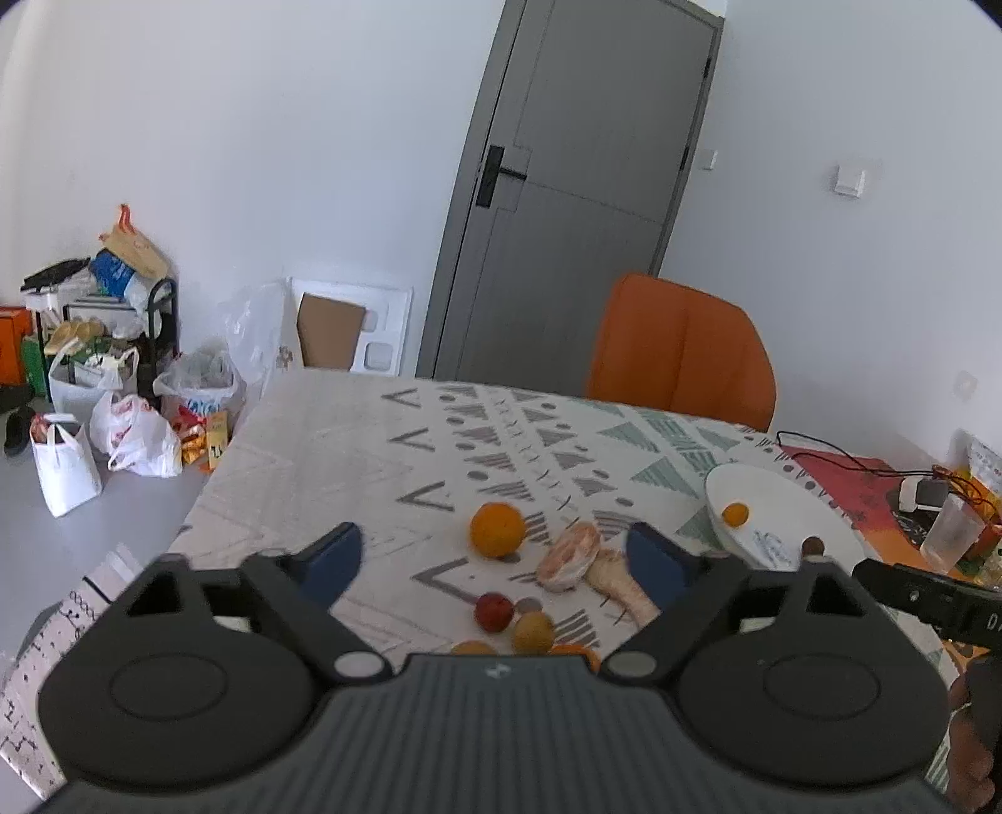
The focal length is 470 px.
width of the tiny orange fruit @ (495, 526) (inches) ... 1.5
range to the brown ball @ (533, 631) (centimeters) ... 24.6
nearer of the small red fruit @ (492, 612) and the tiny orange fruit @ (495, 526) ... small red fruit
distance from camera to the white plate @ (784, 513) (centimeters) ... 44.2
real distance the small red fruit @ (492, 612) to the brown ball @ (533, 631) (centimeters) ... 2.8
